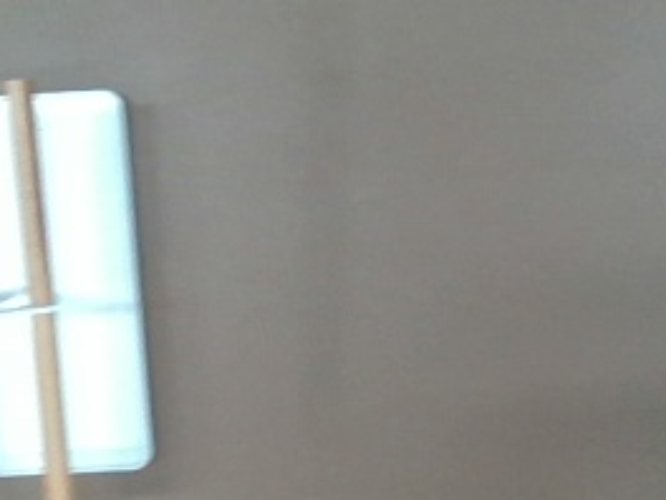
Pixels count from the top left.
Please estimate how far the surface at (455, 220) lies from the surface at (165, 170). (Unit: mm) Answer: 184 mm
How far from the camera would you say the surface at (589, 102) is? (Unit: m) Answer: 0.617 m
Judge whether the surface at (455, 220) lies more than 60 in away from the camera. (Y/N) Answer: N
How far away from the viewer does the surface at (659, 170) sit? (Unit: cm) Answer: 61.7 cm
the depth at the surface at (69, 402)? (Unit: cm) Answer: 61.5 cm
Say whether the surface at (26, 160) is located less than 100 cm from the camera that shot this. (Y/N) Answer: Y
